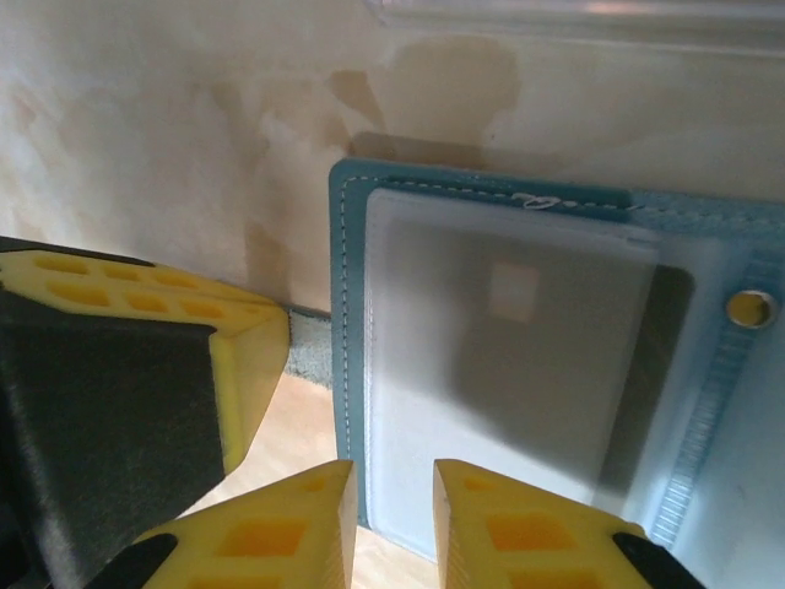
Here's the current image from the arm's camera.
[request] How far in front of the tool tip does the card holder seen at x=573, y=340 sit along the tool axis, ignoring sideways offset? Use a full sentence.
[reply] In the pointing direction, the distance still to close between the jaws and the card holder seen at x=573, y=340 is 0.7 centimetres.
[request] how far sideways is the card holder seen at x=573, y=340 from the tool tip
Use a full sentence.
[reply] Laterally, the card holder seen at x=573, y=340 lies away from the gripper tips by 3.2 centimetres right.
